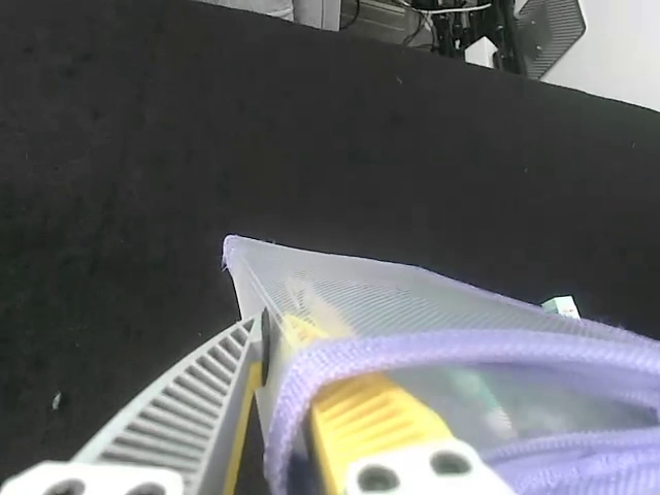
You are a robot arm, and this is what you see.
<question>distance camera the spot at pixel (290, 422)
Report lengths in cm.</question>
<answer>10.2 centimetres from the camera.</answer>
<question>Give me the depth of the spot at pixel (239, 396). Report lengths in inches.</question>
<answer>Approximately 4.2 inches.</answer>
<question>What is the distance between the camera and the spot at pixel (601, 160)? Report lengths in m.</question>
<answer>Approximately 0.407 metres.</answer>
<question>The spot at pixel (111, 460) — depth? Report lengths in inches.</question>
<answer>Approximately 3.1 inches.</answer>
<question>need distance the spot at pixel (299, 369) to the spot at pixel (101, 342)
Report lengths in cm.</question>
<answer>Just about 21.4 centimetres.</answer>
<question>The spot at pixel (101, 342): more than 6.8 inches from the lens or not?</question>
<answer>yes</answer>
